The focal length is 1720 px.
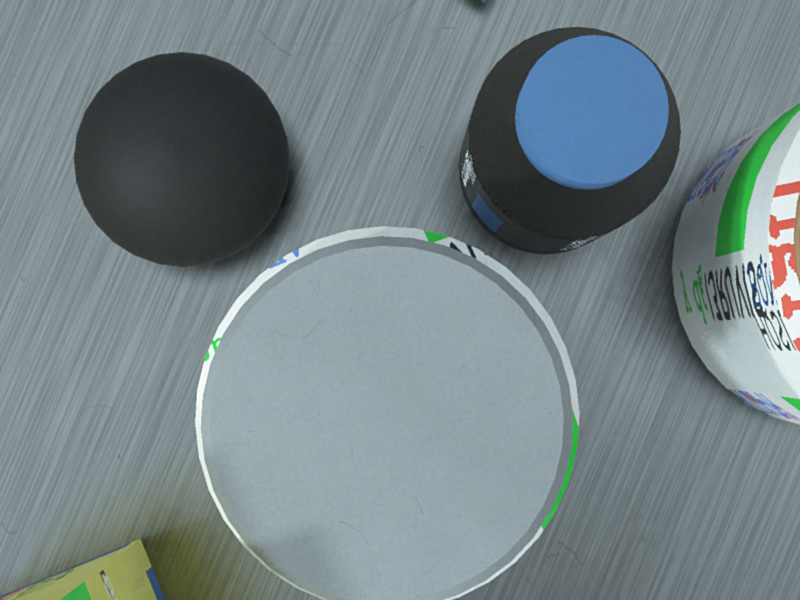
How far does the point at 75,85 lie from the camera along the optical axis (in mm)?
461

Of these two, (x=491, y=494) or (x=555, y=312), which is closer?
(x=491, y=494)

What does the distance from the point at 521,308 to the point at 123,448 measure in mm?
165

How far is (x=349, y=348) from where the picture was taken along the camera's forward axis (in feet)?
1.083

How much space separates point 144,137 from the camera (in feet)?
1.336

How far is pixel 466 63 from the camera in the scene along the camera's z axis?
46.1 cm

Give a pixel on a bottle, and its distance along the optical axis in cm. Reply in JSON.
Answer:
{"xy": [568, 140], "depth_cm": 34.6}

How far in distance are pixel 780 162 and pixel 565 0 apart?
137 millimetres

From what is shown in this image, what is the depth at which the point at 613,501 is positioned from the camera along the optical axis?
45.8cm

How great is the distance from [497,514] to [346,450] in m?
0.031

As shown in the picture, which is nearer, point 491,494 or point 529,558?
point 491,494

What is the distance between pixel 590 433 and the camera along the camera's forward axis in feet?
1.505

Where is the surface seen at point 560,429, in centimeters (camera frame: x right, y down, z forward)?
(3.1, 2.5, 33.0)

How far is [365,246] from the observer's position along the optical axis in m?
0.331

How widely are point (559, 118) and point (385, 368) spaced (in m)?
0.063

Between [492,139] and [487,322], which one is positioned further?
[492,139]

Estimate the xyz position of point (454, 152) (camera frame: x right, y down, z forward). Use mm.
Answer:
(15, -39, 461)

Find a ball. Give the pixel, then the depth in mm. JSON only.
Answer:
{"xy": [181, 159], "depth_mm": 407}

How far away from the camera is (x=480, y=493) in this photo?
1.080ft
